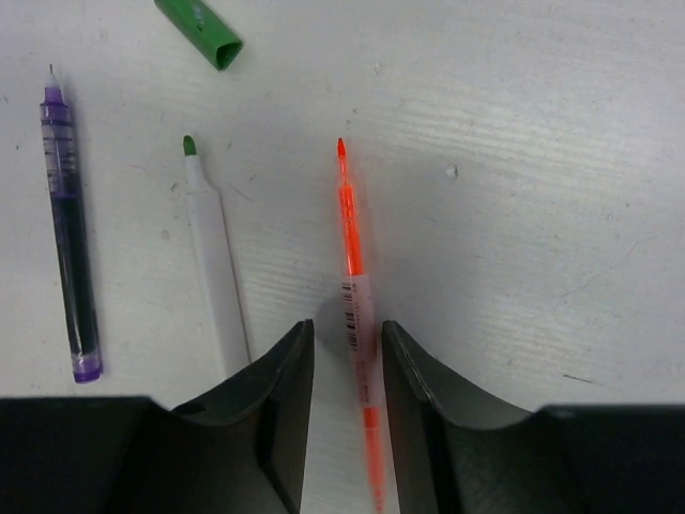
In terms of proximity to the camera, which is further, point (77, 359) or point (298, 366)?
point (77, 359)

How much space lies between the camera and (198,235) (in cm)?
15.1

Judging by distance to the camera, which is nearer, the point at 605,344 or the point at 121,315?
the point at 605,344

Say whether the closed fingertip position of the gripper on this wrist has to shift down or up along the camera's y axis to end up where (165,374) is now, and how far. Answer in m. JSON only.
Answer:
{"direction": "down", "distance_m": 0.028}

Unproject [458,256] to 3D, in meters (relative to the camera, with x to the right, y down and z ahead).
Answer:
(0.036, -0.002, 0.143)

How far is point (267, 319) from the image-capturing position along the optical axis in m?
0.16

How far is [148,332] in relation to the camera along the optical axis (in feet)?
0.56

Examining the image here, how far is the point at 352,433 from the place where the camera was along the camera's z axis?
0.16 meters

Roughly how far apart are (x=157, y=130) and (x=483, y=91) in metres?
0.12

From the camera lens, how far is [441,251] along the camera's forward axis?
144mm

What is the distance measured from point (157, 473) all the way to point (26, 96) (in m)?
0.18

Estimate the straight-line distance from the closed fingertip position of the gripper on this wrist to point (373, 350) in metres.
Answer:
0.02

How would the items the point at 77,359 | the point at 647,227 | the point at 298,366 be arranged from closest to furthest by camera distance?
the point at 298,366
the point at 647,227
the point at 77,359

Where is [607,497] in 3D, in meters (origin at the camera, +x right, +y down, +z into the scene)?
(0.018, 0.017, 0.030)

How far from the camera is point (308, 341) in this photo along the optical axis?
132 mm

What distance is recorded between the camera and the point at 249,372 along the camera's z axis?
97 millimetres

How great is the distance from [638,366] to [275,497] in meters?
0.13

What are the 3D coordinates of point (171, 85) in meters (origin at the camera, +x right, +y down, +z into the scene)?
(-0.064, -0.064, 0.150)

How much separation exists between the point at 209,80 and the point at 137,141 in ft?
0.12

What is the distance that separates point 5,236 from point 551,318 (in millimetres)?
217

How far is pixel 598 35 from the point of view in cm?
12.4

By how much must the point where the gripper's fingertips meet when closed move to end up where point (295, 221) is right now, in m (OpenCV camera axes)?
(-0.018, -0.033, 0.001)

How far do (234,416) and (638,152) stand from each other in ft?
0.45

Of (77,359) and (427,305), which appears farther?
(77,359)

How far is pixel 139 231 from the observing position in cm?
16.2

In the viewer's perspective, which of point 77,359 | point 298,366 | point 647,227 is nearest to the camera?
point 298,366

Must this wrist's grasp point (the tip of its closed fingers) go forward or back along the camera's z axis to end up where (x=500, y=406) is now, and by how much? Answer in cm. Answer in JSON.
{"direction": "back", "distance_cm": 7.1}
